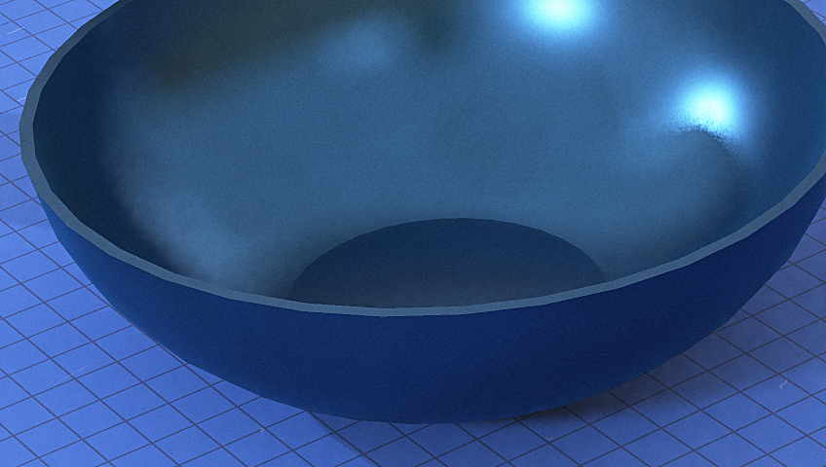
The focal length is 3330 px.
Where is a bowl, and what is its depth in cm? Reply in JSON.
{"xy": [431, 188], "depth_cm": 80.4}
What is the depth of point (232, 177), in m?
0.793
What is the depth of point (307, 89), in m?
0.810
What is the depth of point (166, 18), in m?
0.791
